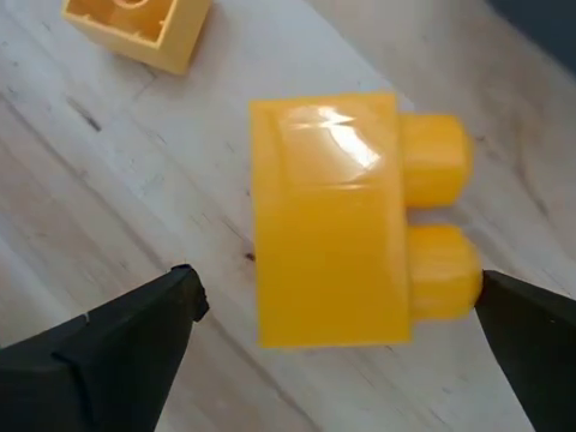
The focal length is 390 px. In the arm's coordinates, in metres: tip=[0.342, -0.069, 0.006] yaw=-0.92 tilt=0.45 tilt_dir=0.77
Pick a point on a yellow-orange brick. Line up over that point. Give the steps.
Yellow-orange brick: pixel (351, 216)
Spot straight below the gripper: (338, 284)
Offset right in the image ≈ 0.003 m
Offset up in the image ≈ 0.018 m
Image right, in the arm's axes = (cos(yaw), sin(yaw)) = (cos(-0.92), sin(-0.92)) = (0.606, -0.796)
Image up, in the arm's axes = (-sin(yaw), cos(yaw)) = (0.796, 0.606)
Move = offset right × image right + offset up × image up = 0.003 × (0.606, -0.796) + 0.018 × (0.796, 0.606) = (0.016, 0.009) m
Goal = tip + move = (0.342, -0.069) + (0.016, 0.009) = (0.358, -0.060) m
Distance to move = √(0.016² + 0.009²) = 0.018 m
Lined up already (within 0.02 m)? 0.018 < 0.02, so yes
